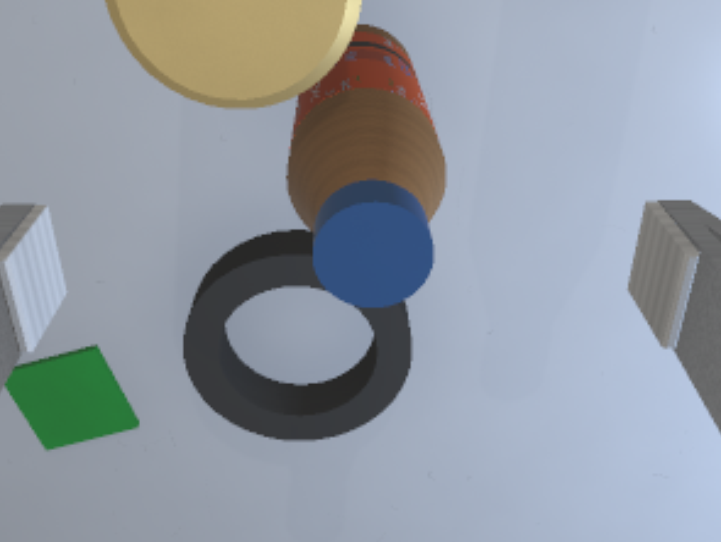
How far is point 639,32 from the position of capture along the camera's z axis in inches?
12.03

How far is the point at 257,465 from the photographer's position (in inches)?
16.76

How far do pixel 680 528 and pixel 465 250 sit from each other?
0.24m

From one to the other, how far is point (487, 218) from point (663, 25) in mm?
113

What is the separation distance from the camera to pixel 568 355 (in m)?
0.39

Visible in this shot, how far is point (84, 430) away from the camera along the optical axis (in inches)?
15.91

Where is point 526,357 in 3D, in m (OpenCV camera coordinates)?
(0.087, 0.045, 0.392)

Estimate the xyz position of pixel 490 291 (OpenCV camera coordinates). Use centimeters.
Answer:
(6.4, 1.0, 37.0)

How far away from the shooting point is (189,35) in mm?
182

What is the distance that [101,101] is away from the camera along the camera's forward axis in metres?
0.31

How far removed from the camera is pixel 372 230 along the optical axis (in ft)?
0.58

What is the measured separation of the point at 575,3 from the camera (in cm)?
29.8
